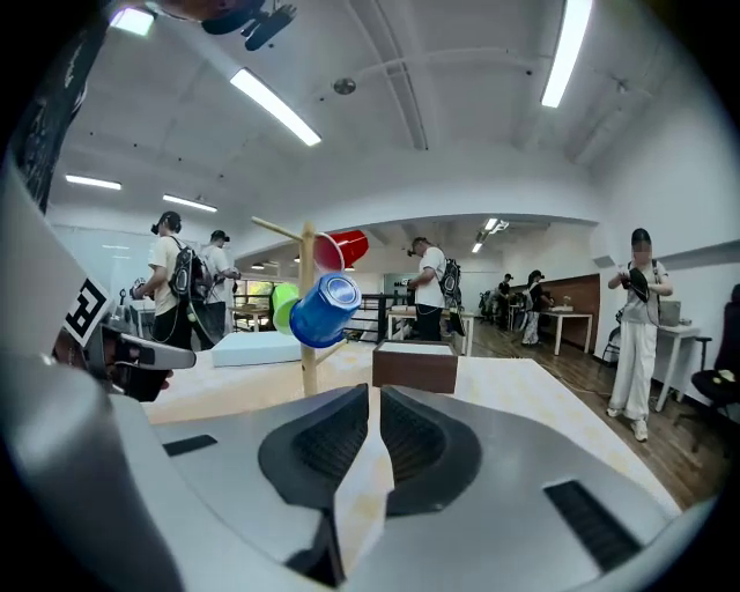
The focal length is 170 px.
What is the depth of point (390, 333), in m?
2.610
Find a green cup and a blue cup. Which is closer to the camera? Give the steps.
Green cup: pixel (286, 295), depth ~ 25.7 cm
Blue cup: pixel (319, 317), depth ~ 17.6 cm
Compare the depths: 17.6 < 25.7
Answer: blue cup
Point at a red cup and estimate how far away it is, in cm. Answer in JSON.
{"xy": [338, 251], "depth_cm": 27.0}
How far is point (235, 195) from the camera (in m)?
3.612
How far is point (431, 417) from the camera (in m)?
0.066
